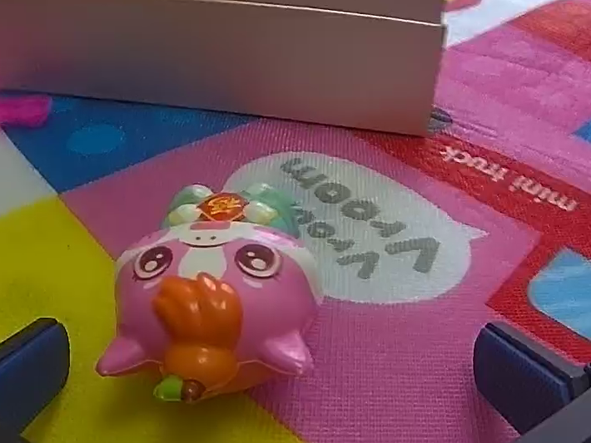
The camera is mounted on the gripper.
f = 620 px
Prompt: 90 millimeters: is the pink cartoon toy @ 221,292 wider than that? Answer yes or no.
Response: No

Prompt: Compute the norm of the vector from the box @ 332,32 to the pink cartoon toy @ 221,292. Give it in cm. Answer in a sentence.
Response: The distance separating the box @ 332,32 and the pink cartoon toy @ 221,292 is roughly 14.7 centimeters.

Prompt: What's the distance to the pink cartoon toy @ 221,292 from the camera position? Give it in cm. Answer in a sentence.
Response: Looking through the camera, the pink cartoon toy @ 221,292 is about 11.9 centimeters away.

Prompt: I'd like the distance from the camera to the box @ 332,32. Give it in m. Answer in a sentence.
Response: The distance between the lens and the box @ 332,32 is 0.238 meters.

